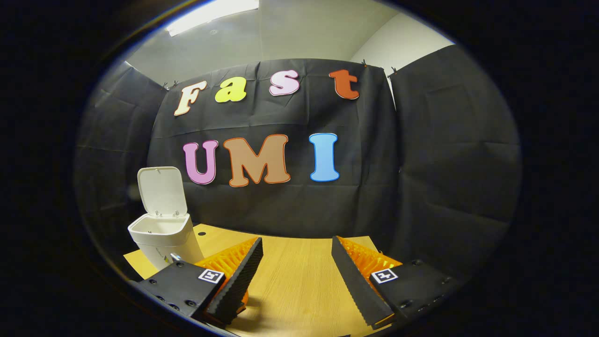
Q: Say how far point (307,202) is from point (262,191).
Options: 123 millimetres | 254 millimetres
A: 254 millimetres
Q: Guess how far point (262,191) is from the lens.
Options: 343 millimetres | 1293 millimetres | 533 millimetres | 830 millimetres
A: 830 millimetres
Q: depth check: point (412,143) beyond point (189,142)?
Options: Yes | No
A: No
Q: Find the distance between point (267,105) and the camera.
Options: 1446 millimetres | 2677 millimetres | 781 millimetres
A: 781 millimetres
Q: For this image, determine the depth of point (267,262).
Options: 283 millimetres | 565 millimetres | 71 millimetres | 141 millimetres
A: 565 millimetres
